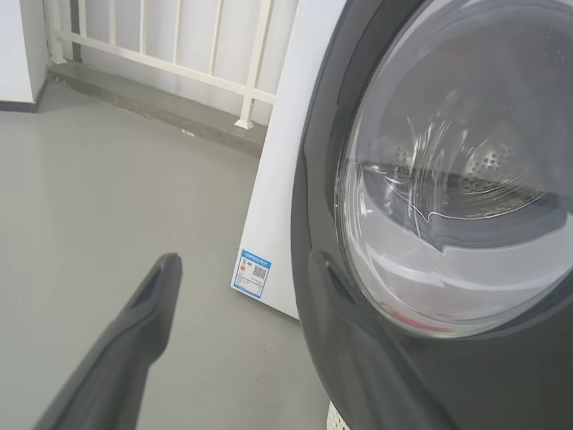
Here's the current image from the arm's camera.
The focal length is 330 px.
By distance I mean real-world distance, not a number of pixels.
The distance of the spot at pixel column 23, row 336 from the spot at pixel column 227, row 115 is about 1.07 metres.
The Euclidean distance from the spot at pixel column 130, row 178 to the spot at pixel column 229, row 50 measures 0.63 metres.
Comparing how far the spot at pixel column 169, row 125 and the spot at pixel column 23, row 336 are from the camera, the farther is the spot at pixel column 169, row 125.
